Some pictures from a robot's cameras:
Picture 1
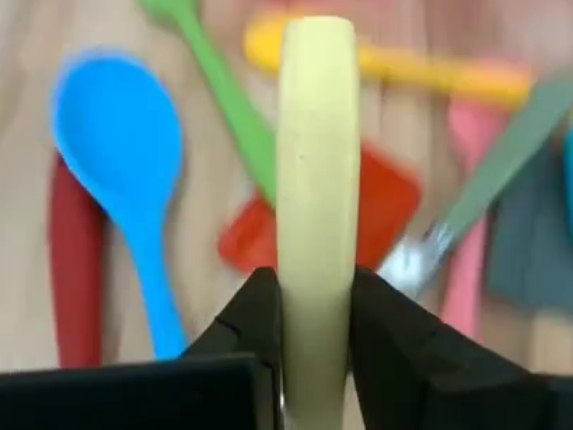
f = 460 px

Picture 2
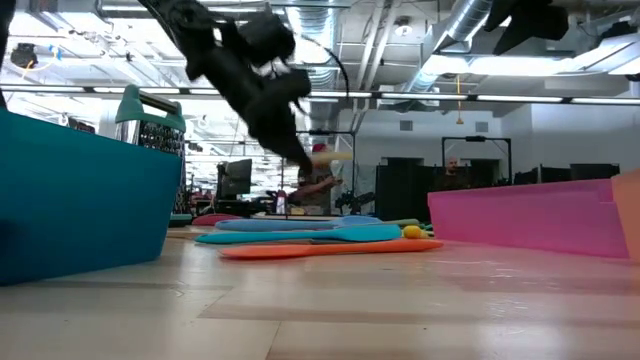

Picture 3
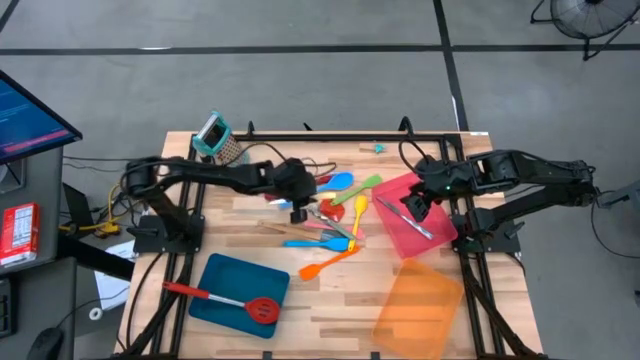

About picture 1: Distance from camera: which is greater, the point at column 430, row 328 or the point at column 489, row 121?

point at column 489, row 121

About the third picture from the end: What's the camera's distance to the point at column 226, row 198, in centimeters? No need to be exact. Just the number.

22

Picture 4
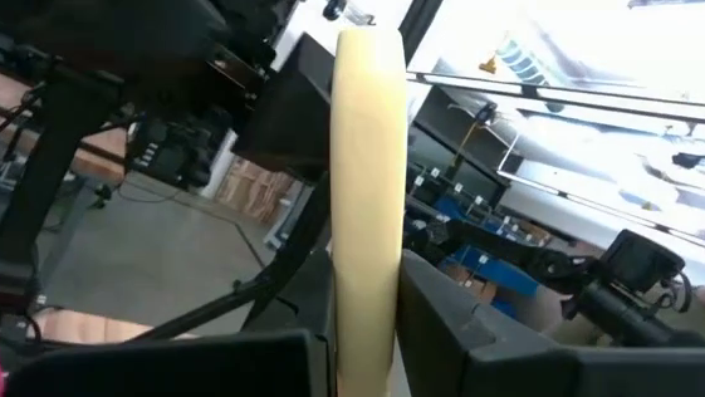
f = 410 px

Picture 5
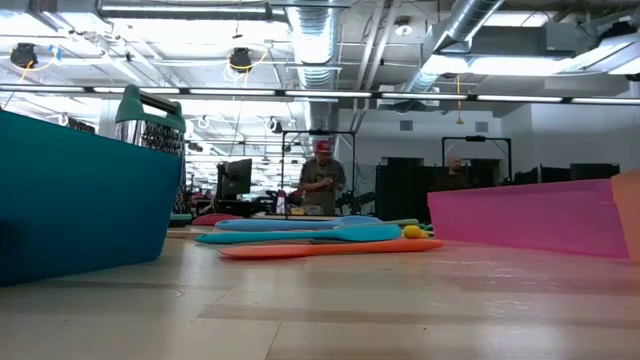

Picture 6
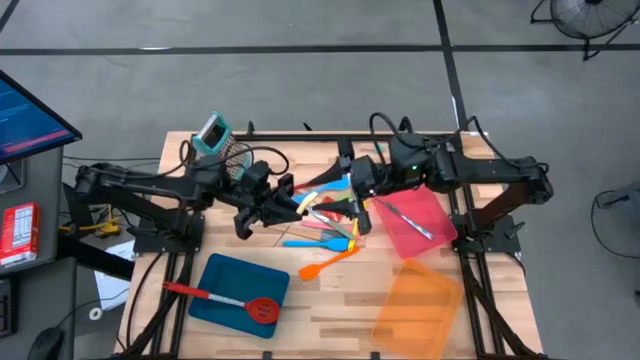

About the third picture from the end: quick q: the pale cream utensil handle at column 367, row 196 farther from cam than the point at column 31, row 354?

no

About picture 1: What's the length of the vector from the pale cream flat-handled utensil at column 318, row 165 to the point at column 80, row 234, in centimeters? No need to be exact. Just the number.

16

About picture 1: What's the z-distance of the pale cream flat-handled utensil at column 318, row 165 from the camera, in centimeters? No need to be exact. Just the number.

9

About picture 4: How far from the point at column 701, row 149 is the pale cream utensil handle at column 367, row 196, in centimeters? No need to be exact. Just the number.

420

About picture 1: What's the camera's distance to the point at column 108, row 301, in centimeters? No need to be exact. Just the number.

20

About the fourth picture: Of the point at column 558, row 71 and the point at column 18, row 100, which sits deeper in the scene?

point at column 558, row 71

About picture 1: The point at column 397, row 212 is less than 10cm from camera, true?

no

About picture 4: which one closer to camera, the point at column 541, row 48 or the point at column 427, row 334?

point at column 427, row 334

